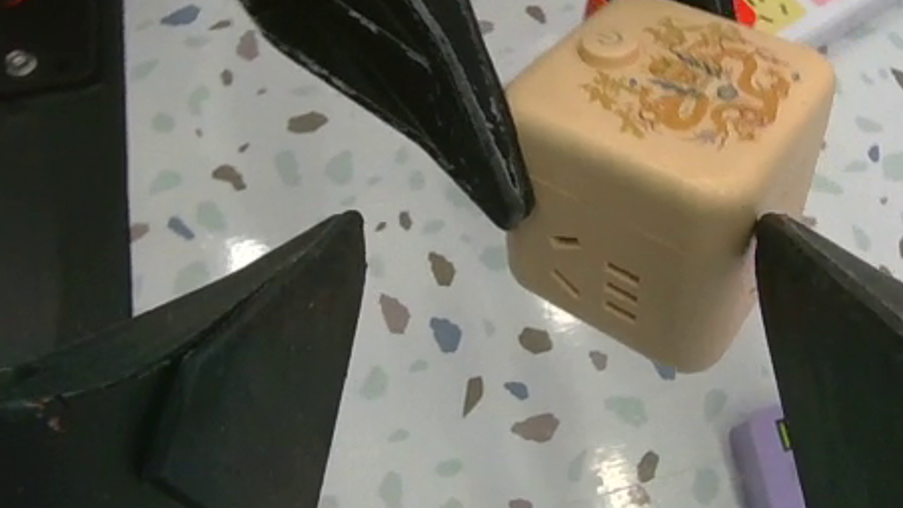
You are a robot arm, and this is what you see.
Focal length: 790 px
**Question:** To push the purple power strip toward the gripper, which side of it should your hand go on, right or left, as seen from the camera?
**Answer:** right

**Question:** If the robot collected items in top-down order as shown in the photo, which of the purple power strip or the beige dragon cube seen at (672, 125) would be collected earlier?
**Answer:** the beige dragon cube

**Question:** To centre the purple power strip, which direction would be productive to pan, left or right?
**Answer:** right

